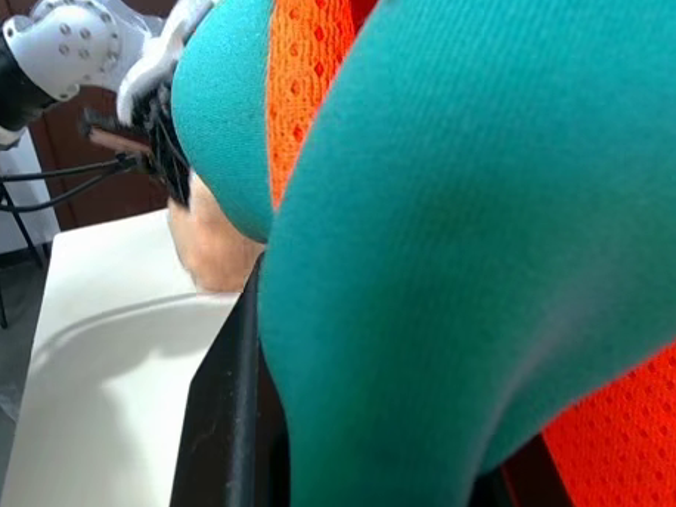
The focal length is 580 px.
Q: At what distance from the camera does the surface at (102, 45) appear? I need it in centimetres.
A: 34.9 cm
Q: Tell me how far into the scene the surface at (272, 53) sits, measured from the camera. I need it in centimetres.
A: 6.9 cm
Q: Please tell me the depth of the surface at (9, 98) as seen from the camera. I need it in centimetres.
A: 35.5 cm
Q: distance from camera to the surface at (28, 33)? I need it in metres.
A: 0.338 m
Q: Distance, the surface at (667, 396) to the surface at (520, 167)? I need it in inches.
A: 3.2 in
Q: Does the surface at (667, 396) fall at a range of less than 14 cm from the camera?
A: Yes
